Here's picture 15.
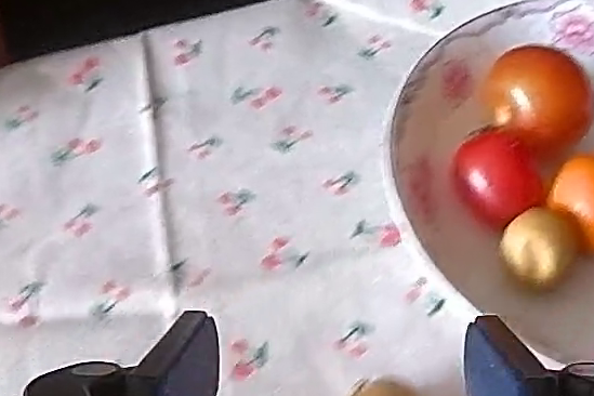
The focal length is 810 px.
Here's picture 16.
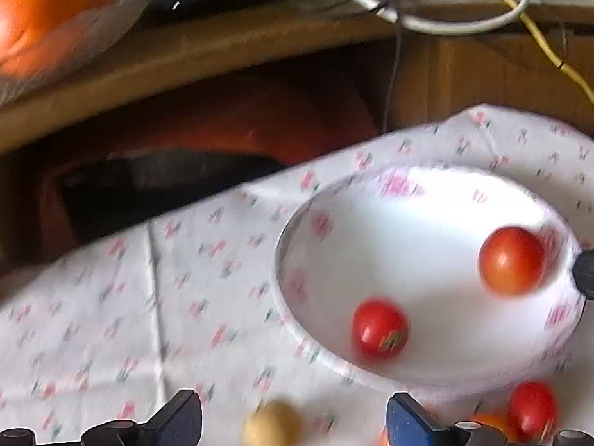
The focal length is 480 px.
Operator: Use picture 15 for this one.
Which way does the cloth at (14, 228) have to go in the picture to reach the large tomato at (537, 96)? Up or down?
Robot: up
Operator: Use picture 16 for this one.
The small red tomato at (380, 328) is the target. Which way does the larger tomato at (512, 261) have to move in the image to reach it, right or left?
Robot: left
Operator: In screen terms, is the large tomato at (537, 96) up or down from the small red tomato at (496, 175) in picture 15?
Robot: up
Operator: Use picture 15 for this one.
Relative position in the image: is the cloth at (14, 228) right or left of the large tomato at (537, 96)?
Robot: left
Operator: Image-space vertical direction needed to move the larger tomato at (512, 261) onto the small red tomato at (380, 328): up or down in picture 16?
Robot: down
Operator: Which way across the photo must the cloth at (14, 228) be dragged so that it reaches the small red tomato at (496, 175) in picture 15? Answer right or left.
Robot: right
